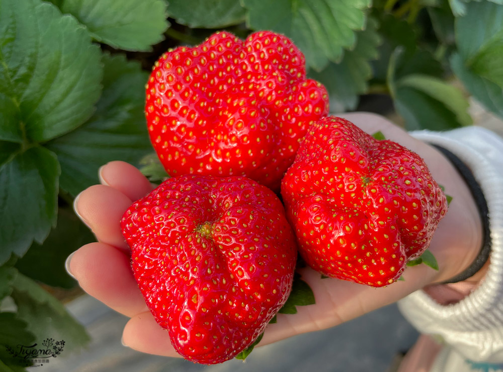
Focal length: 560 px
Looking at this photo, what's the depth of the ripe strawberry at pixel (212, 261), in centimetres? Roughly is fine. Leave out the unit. 21
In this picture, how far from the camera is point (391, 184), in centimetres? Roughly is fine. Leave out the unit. 21
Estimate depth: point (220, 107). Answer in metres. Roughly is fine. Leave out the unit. 0.24
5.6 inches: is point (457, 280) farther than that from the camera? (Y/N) Y
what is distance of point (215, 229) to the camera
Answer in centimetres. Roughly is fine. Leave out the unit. 21
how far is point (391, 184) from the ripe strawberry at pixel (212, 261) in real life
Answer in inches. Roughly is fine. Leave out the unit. 3
